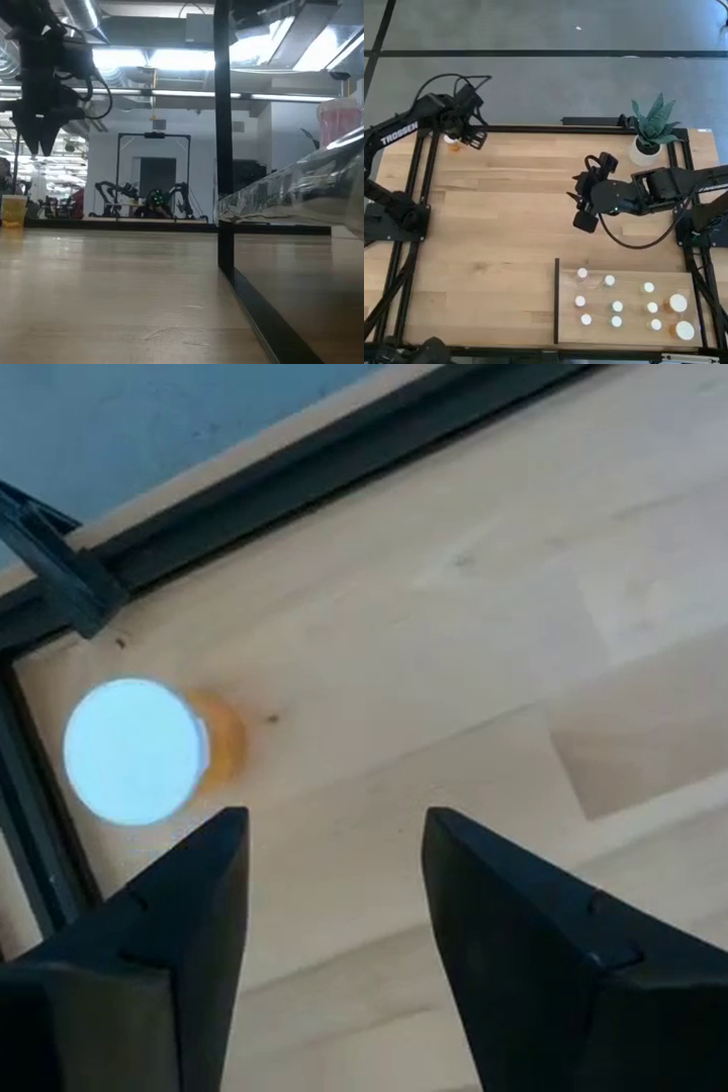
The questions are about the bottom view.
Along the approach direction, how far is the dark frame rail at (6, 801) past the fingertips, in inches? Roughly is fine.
6 inches
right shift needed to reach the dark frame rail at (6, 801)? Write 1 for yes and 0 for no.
0
